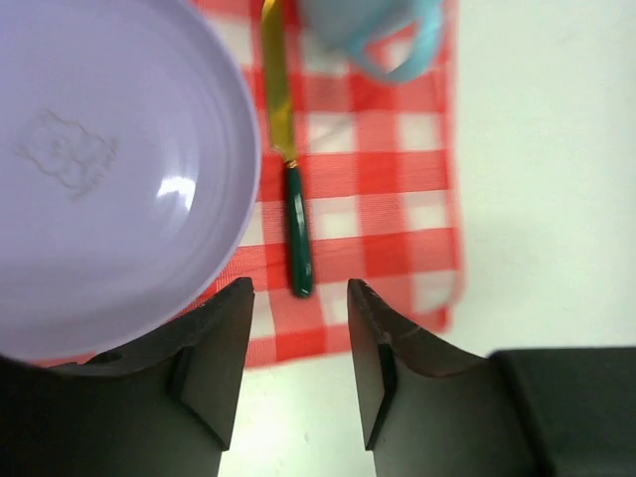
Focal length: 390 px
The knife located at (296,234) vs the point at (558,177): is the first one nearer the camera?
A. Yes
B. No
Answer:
A
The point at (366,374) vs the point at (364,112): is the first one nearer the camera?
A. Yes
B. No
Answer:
A
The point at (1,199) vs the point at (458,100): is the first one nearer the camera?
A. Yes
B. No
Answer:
A
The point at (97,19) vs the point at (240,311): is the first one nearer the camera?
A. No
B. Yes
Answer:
A
